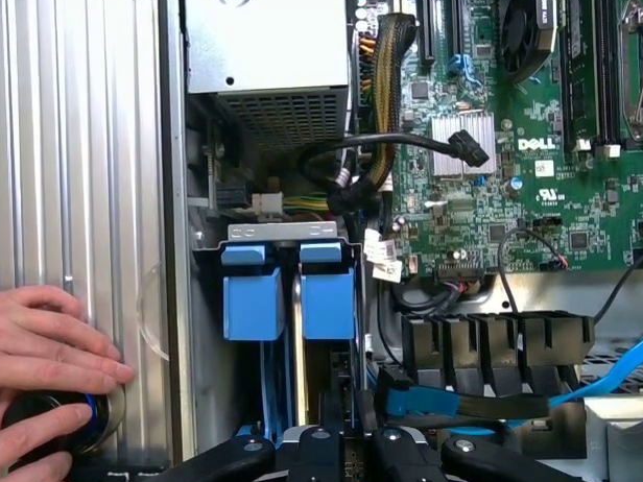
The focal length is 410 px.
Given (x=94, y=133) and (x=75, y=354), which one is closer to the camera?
(x=75, y=354)

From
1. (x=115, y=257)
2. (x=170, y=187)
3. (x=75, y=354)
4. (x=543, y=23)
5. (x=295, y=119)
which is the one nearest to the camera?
(x=170, y=187)

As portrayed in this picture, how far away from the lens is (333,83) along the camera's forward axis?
15.7cm

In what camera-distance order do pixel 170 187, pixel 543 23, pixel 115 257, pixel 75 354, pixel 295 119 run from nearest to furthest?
pixel 170 187 → pixel 295 119 → pixel 543 23 → pixel 75 354 → pixel 115 257

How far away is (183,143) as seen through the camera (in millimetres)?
157

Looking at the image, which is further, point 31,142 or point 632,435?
point 31,142

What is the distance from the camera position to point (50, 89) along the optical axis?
0.336 metres

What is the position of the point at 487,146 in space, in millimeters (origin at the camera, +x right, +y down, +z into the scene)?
(117, -66, 290)

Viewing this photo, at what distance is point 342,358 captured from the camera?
0.556ft

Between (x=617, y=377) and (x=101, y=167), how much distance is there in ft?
1.208

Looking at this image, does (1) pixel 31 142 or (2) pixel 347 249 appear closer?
(2) pixel 347 249

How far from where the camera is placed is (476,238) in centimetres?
29.9

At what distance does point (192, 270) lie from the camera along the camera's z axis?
16.7 cm

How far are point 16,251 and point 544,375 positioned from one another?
1.297ft

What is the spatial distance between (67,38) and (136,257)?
0.191 meters

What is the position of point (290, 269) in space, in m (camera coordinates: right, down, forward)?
(-0.013, 0.012, 0.178)

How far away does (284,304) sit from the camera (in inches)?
6.98

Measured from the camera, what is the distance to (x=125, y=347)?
32.9 cm

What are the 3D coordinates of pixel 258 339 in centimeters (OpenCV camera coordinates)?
(-2.6, 4.0, 16.5)

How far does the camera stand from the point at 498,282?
31.1 cm

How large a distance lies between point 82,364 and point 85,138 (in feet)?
0.594

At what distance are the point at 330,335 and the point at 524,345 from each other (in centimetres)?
12.5

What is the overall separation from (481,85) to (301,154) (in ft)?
0.512
